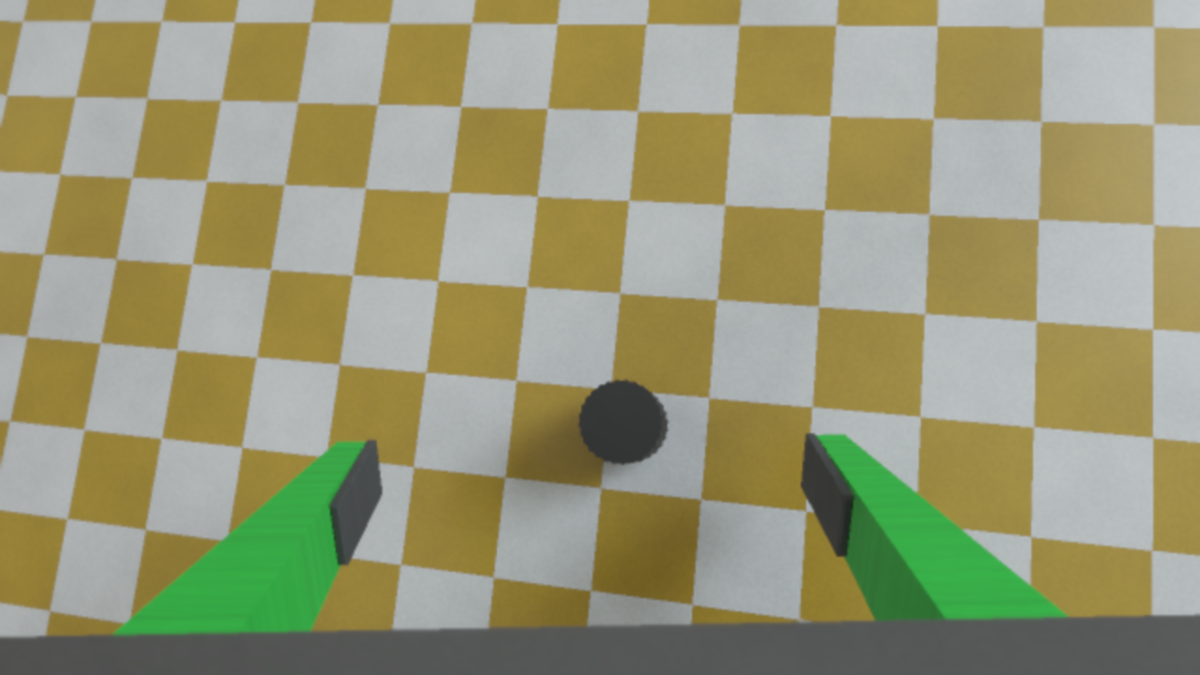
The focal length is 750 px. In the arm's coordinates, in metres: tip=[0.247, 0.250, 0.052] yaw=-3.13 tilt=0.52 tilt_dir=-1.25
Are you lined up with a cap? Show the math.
Cap: at (623, 422)
Spot straight below the gripper: (610, 461)
Error right in the picture ≈ 0.005 m
Error up in the picture ≈ 0.008 m
Picture right, in the arm's axes = (cos(yaw), sin(yaw)) = (cos(-3.13), sin(-3.13)) = (-1.000, -0.012)
Picture up, in the arm's axes = (-sin(yaw), cos(yaw)) = (0.012, -1.000)
Move = error right × picture right + error up × picture up = 0.005 × (-1.000, -0.012) + 0.008 × (0.012, -1.000) = (-0.005, -0.008) m
Target = tip + move = (0.247, 0.250) + (-0.005, -0.008) = (0.242, 0.242) m
Distance to move = √((-0.005)² + (-0.008)²) = 0.009 m
Lined up (within 0.02 m)? 0.009 < 0.02, so yes
